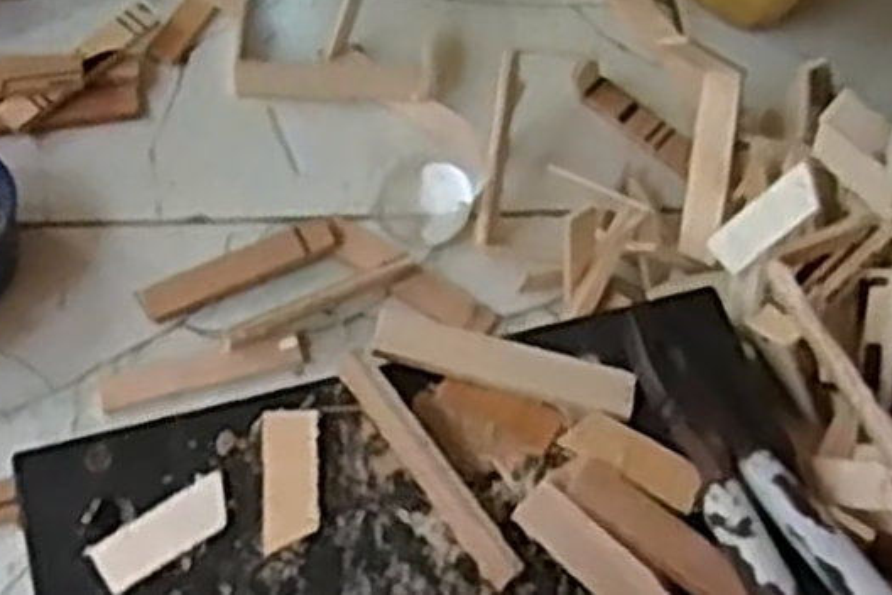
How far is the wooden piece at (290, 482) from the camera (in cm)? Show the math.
Edges: (284, 409), (286, 546)
Physical size ≈ 4.9 cm
Size in pixels = √((286 − 284)² + (546 − 409)²) = 137 px
Focal length ≈ 1340 px
Depth = focal length × physical size ÷ size in pixels = 1340 × 4.9 ÷ 137 = 47.9 cm
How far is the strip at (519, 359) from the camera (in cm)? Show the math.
Edges: (375, 326), (633, 403)
Physical size ≈ 10.2 cm
Size in pixels = √((633 − 375)² + (403 − 326)²) = 269 px
Depth = focal length × physical size ÷ size in pixels = 1340 × 10.2 ÷ 269 = 50.8 cm
